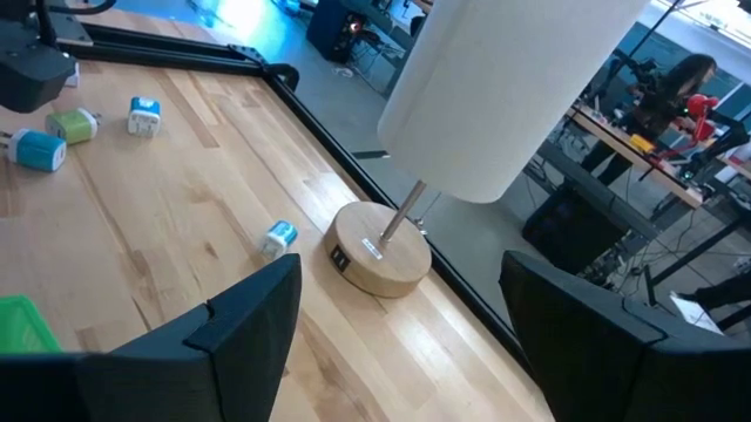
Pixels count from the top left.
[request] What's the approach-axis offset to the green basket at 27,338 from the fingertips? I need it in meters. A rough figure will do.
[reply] 0.10
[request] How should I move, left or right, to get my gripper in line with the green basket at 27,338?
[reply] left
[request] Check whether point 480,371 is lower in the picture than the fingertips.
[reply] yes
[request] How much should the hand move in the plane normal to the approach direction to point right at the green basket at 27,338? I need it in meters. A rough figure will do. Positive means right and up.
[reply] -0.23, -0.11
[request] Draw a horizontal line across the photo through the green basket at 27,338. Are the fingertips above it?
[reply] yes
